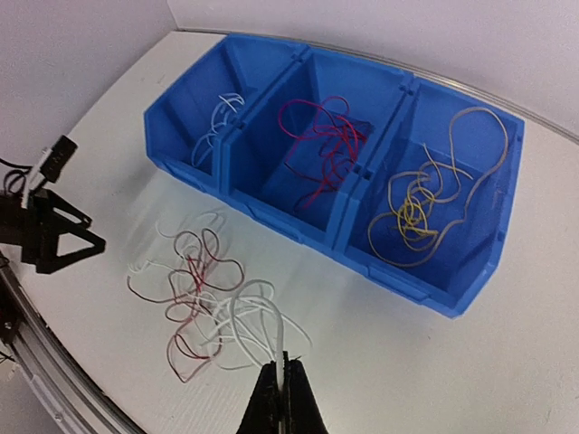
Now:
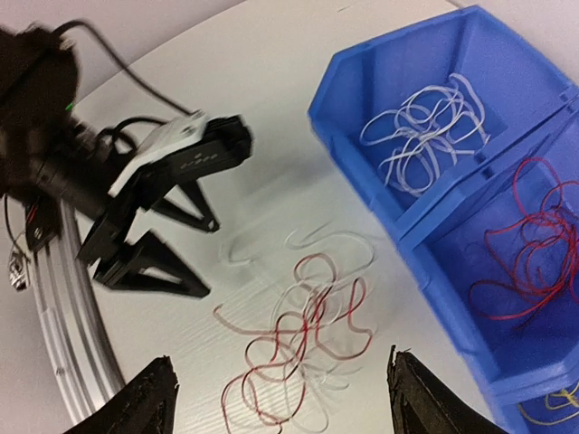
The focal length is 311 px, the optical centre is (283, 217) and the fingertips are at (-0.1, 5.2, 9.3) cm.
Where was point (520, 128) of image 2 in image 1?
[261, 90]
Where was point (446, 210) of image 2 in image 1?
[226, 157]
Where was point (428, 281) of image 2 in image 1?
[251, 210]
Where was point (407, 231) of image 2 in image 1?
[219, 185]
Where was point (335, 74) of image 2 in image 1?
[149, 125]
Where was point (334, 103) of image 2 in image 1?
[159, 141]
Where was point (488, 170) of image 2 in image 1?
[243, 124]
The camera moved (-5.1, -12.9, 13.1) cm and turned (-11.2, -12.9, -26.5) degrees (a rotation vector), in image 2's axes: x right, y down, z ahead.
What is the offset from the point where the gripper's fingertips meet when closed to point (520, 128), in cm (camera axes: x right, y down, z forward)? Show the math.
Match in image 1: (261, 90)
Lens distortion: too large to triangulate
Estimated depth: about 18.4 cm
Right of the camera: about 18.2 cm
Down from the camera: about -6.8 cm
From the fingertips = (right, down, depth) - fingertips = (18.2, -6.8, 18.4) - (-0.1, 5.2, 9.3) = (18.3, -12.0, 9.1) cm
Is that point where the fingertips would close? no
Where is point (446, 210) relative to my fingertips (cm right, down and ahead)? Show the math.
Match in image 1: (226, 157)
Lens distortion: noticeable, but triangulation still works here
With the camera's turn undone = (226, 157) rotated by (11.2, 12.9, 26.5) degrees = (342, 89)
Shift in y = 89 - 210 = -121 px
Pixels from centre = 89 - 217 = -128 px
Depth = (focal length * move down - pixels from centre * move ahead) / shift = (311 * (-12.9) - (-128) * 13.1) / (-121) = (-4011.9 - (-1676.8)) / (-121) = -2335.1 / (-121) = 19.3 cm
Right of the camera: about 11.2 cm
Down from the camera: about -0.5 cm
From the fingertips = (right, down, depth) - fingertips = (11.2, -0.5, 19.3) - (-0.1, 5.2, 9.3) = (11.3, -5.7, 10.0) cm
Is that point where the fingertips would close? no
